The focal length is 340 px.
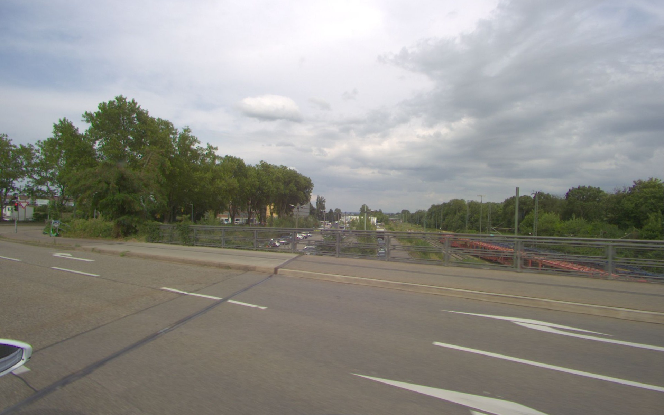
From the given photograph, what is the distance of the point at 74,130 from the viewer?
51211 millimetres

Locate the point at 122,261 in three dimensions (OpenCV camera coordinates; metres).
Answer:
(-7.61, 1.68, 12.34)

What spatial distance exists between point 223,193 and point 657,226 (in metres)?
87.5

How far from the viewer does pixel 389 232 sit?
1194 centimetres

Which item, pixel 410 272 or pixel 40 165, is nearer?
pixel 410 272

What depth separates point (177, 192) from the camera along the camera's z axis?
75.6m

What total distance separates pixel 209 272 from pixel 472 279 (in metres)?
7.43

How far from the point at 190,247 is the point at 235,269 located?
696 cm

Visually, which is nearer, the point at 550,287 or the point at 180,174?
the point at 550,287

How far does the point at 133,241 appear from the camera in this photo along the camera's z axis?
65.0 ft

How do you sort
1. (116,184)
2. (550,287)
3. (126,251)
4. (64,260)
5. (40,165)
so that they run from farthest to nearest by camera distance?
(40,165) → (116,184) → (126,251) → (64,260) → (550,287)

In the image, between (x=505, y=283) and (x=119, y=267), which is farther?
(x=119, y=267)

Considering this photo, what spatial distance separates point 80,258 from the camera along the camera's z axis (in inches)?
510

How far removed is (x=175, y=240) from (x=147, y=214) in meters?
5.40

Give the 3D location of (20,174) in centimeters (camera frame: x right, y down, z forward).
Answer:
(-5719, -695, 6229)

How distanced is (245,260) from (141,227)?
14539mm

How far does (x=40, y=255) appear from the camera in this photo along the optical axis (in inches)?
546

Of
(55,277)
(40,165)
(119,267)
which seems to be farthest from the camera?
(40,165)

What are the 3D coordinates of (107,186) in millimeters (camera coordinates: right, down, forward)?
(-13700, -1613, 20659)

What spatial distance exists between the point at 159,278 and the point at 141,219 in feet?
54.5

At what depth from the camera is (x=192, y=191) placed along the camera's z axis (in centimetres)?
6497

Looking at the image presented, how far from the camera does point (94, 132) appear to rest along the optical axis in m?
54.6

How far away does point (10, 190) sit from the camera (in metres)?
62.3
